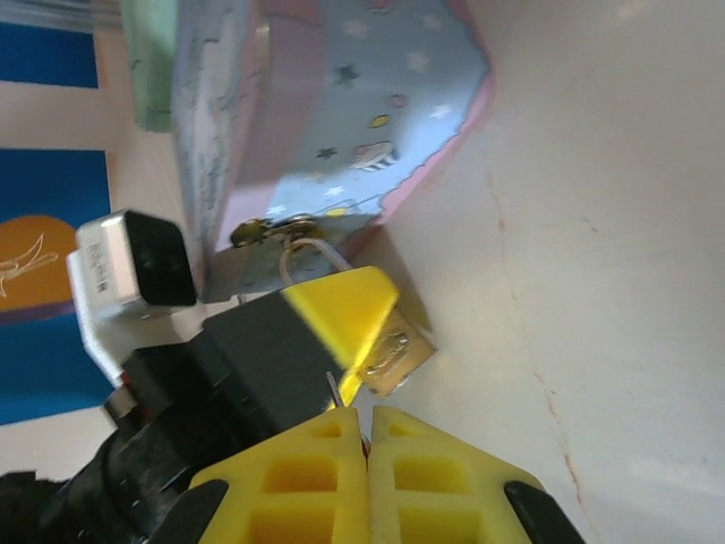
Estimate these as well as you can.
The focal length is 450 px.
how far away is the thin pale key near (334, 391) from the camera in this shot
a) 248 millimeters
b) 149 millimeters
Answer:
b
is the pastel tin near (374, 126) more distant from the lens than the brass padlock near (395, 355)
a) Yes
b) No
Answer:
b
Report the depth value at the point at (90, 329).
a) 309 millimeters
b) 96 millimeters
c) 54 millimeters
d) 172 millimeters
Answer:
d
